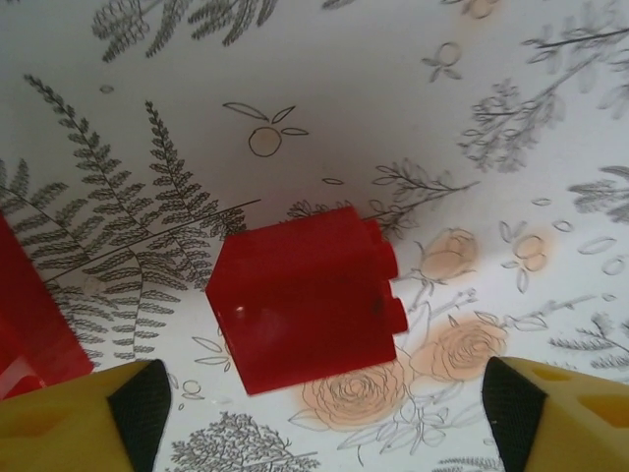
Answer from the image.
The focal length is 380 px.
Estimate the camera's range to the red brick at x=299, y=300. Measure in centimeters.
roughly 8 centimeters

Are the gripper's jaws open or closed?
The gripper's jaws are open.

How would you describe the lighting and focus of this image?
Dim and uneven, with slightly soft focus.

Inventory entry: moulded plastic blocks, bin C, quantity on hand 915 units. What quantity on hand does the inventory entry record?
915 units

which is deeper pixel x=105, y=383 or pixel x=92, y=234
pixel x=92, y=234

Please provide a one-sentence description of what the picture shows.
A red toy-like block with studs lies on a white surface patterned with ferns and flowers, with another red object at the left edge and yellow-and-black gripper jaws at the bottom corners.

